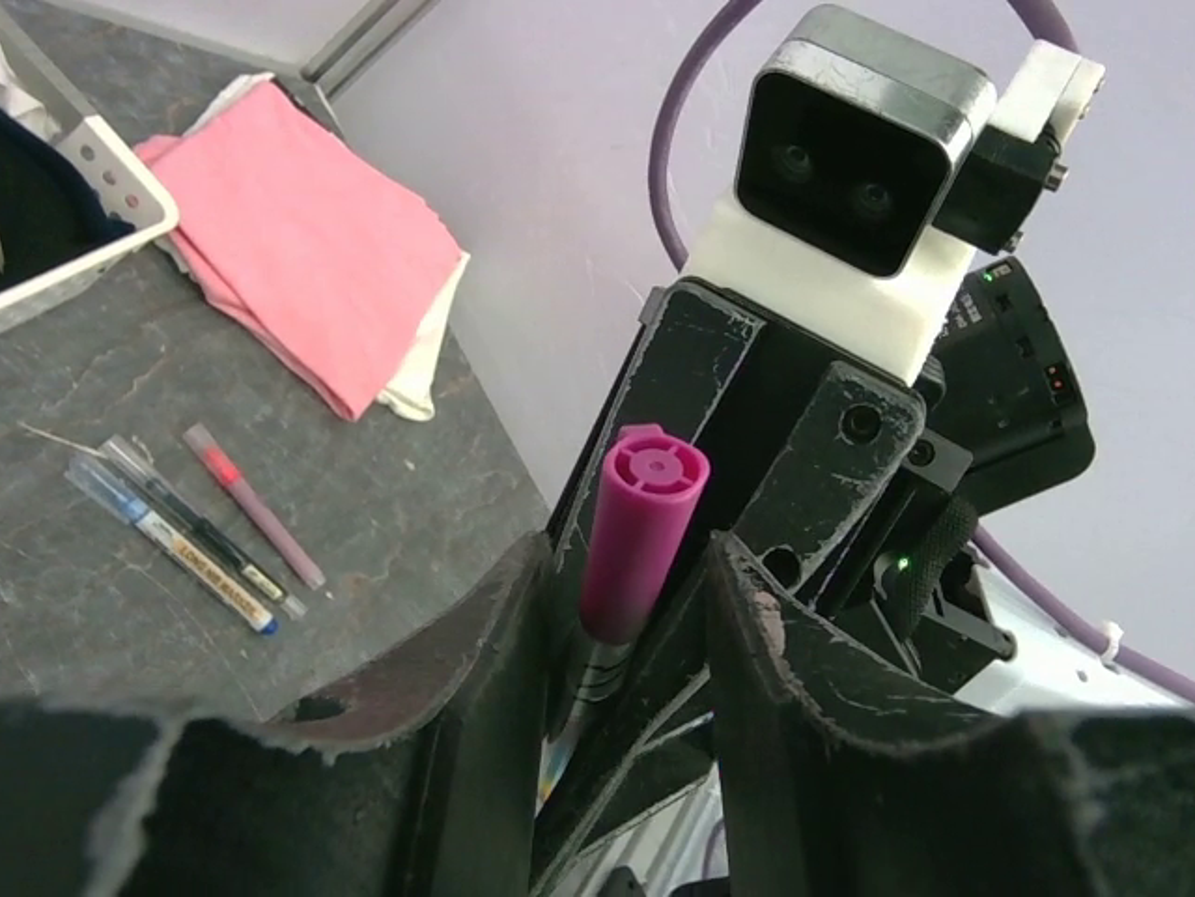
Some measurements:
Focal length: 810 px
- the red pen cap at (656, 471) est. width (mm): 11
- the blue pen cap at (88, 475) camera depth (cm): 41
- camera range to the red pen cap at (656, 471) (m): 0.10
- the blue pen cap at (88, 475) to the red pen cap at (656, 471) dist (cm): 42
